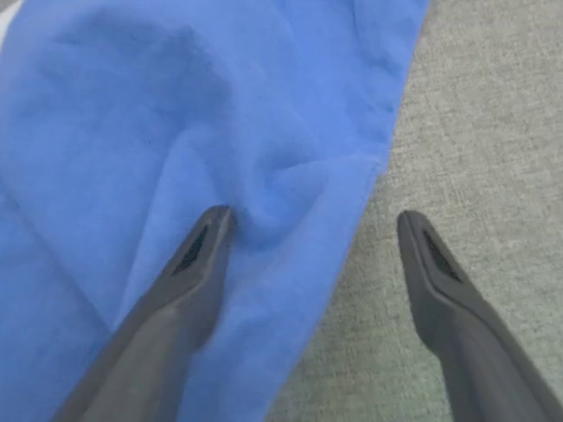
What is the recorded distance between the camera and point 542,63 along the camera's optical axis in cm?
12.2

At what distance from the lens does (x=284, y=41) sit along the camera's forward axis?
129mm

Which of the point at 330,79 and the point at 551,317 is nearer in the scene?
the point at 551,317

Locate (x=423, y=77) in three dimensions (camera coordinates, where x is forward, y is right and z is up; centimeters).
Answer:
(12.7, 4.4, 4.1)

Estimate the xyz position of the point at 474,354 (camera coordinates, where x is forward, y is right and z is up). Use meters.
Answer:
(0.069, 0.031, -0.023)

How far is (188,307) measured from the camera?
82 mm

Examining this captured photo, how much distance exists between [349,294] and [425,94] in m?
0.064

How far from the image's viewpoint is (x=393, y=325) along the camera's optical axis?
0.112 m

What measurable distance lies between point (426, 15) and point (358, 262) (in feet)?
0.276

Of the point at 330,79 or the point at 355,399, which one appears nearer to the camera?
the point at 355,399

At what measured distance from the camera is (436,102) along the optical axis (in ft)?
0.409

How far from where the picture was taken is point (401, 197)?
0.391ft

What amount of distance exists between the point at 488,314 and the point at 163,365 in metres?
0.057

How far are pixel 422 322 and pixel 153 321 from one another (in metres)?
0.052

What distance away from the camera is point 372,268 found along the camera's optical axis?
116mm

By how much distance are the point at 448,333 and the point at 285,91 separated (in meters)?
0.079

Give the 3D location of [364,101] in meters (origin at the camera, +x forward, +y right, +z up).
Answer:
(0.130, 0.026, 0.034)

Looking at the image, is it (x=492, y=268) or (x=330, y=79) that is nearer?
(x=492, y=268)

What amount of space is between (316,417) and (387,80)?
0.321ft

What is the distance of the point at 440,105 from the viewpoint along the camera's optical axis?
12.4 centimetres

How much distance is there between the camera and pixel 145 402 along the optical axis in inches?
2.69
